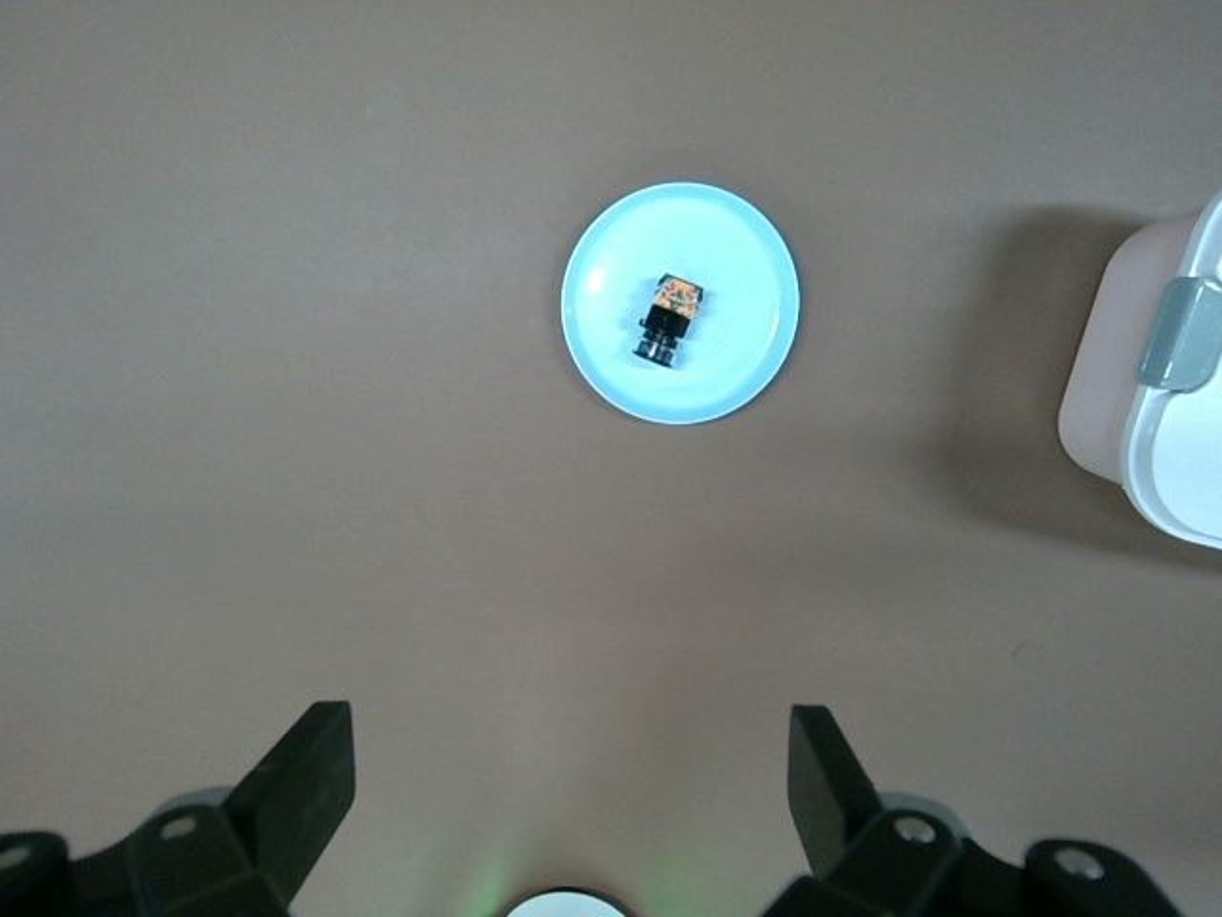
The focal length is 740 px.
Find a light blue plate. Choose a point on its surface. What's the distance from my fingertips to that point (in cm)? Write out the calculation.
Where the fingertips would meet: pixel (570, 746), depth: about 16.4 cm
Light blue plate: pixel (697, 234), depth: about 58.2 cm
Forward = object depth - fingertip depth = 58.2 - 16.4 = 41.8 cm
Right of the fingertips: about 7.4 cm
Down from the fingertips: about -24.5 cm
Straight-line distance = sqrt(forward^2 + right^2 + down^2) = sqrt(41.8^2 + 7.4^2 + (-24.5)^2) = 49.0 cm
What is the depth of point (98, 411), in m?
0.65
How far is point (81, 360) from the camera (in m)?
0.64
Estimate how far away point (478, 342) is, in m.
0.61
